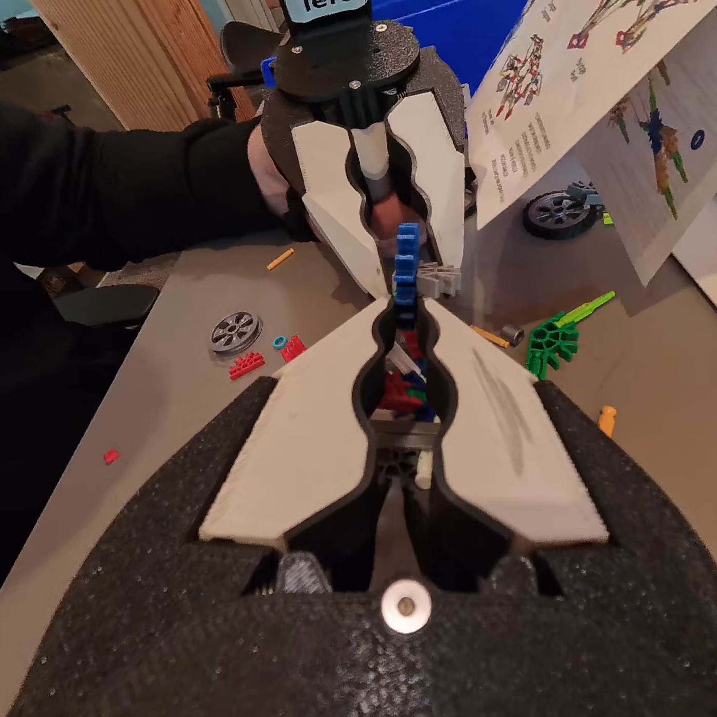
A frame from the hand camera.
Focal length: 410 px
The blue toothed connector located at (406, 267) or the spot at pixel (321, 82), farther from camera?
The spot at pixel (321, 82)

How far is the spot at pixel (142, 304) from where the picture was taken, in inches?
About 24.0 in

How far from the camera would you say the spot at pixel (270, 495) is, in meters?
About 0.073 m

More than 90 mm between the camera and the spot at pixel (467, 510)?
No

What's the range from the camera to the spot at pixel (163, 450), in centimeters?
About 25.7 cm

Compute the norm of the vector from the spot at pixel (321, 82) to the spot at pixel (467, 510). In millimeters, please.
About 202 mm

